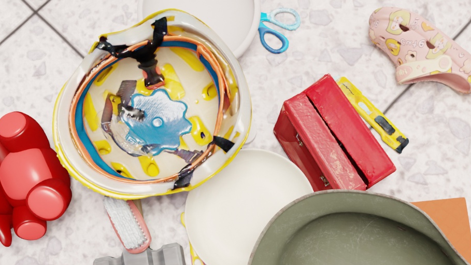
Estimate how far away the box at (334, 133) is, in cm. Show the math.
Opposite edges: (298, 93), (365, 189)
Actual span: about 15.9 cm
Apparent span = sqrt((365 - 298)^2 + (189 - 93)^2) = 117 px
Focal length: about 480 px
Depth = focal length * actual span / apparent span = 480 * 15.9 / 117 = 65.2 cm
